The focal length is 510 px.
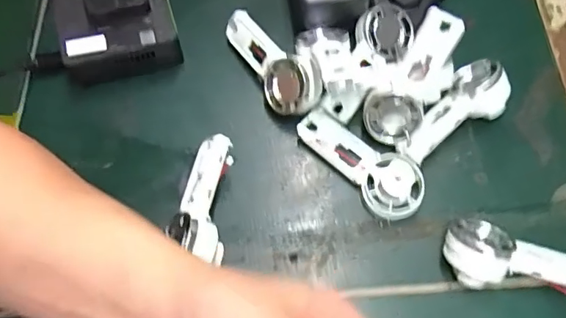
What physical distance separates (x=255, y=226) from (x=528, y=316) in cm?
17.9

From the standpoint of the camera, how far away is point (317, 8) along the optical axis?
35.7cm

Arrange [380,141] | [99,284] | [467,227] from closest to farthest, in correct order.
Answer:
[99,284] → [467,227] → [380,141]

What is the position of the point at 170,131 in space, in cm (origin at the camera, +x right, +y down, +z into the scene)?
(-8.0, -2.0, 37.1)

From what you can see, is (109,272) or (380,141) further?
(380,141)

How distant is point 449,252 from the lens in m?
0.308

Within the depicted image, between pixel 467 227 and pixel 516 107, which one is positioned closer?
pixel 467 227

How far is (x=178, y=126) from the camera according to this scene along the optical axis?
1.220ft

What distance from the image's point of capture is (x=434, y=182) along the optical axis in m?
0.353

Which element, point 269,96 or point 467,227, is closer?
point 467,227

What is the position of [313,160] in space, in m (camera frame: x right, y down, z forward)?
(0.022, 0.000, 0.358)

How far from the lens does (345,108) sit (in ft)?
1.161

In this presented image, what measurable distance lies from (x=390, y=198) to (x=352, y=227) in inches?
1.30

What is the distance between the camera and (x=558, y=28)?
0.396m

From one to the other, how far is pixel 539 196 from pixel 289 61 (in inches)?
7.73

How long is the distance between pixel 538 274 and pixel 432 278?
62mm

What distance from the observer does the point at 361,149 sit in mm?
350

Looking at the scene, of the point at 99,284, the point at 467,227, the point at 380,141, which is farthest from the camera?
the point at 380,141

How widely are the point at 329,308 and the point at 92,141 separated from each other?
210mm

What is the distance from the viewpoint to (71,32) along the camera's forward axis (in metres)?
0.358

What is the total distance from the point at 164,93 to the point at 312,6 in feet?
0.415

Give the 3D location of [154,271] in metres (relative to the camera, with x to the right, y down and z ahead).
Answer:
(-0.058, 0.050, 0.244)

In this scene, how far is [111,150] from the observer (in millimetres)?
361
